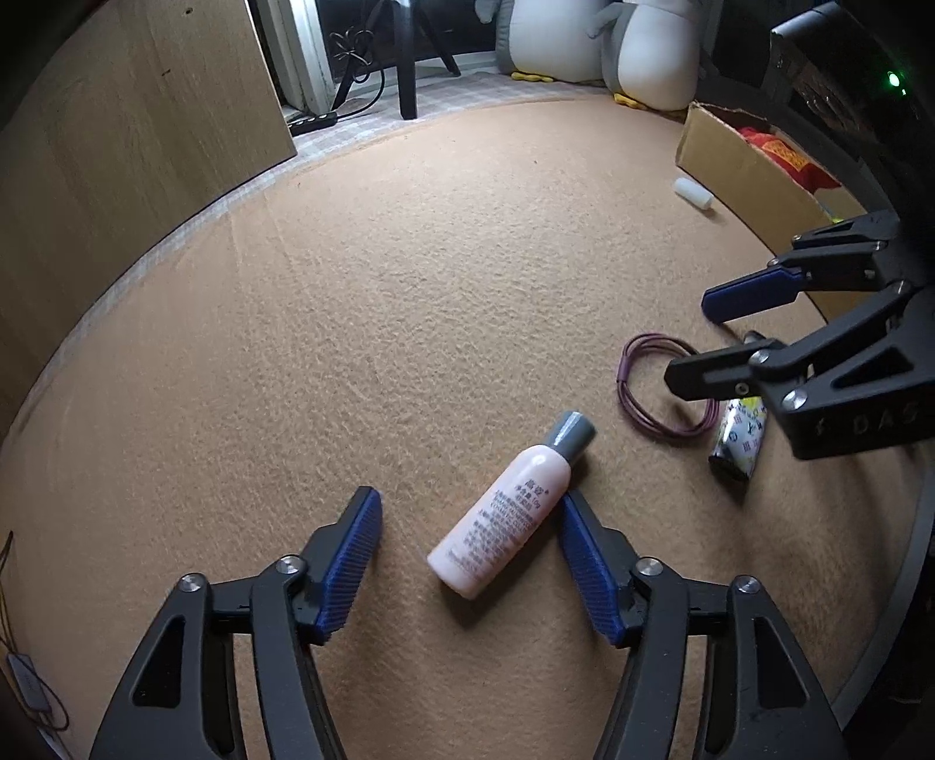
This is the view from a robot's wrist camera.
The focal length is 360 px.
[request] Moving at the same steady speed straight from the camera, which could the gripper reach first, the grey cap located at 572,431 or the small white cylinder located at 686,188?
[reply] the grey cap
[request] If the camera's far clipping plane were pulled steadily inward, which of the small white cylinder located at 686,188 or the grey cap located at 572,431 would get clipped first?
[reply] the small white cylinder
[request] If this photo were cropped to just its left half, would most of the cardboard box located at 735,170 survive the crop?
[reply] no
